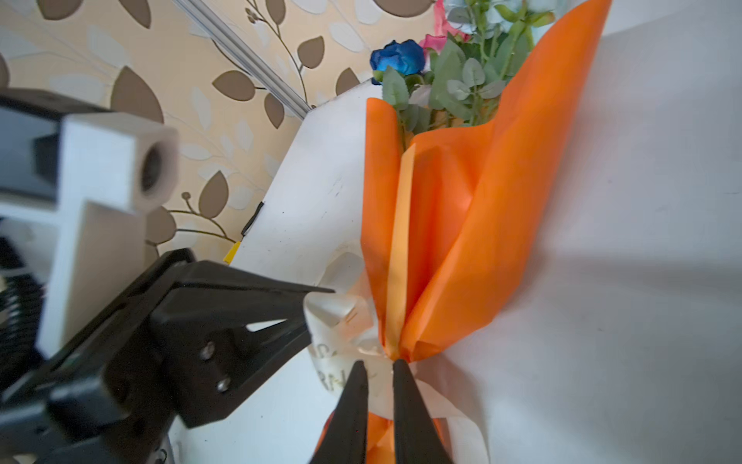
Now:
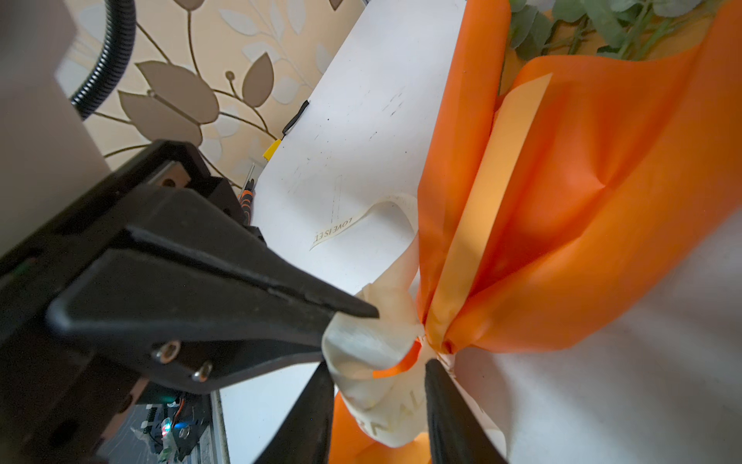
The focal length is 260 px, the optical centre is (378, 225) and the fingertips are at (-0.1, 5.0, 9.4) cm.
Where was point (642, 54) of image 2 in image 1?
[485, 120]
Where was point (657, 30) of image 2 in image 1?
[488, 106]
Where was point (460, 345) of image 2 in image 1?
[411, 347]
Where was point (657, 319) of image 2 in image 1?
[545, 289]
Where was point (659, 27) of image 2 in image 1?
[489, 104]
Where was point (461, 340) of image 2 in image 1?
[411, 342]
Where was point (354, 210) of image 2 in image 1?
[315, 279]
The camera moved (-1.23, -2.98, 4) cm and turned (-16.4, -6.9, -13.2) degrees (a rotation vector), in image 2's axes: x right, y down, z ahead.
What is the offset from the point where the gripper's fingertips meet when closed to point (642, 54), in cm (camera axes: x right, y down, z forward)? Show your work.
In image 1: (485, 120)
Lens distortion: small, but non-square pixels can throw off triangulation
Depth ≈ 17.4 cm
Right of the camera ≈ 17.7 cm
Down from the camera ≈ -10.8 cm
Offset = (right, down, depth) - fingertips = (17.7, -10.8, 17.4) - (-0.1, 5.0, 9.4) = (17.8, -15.8, 8.0) cm
If I closed now, would that point be between the fingertips? no
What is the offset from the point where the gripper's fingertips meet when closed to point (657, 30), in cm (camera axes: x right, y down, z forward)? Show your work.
In image 1: (488, 106)
Lens distortion: small, but non-square pixels can throw off triangulation
Depth ≈ 17.2 cm
Right of the camera ≈ 18.5 cm
Down from the camera ≈ -12.2 cm
Offset = (right, down, depth) - fingertips = (18.5, -12.2, 17.2) - (-0.1, 5.0, 9.4) = (18.6, -17.2, 7.8) cm
If I closed now, would that point be between the fingertips? no
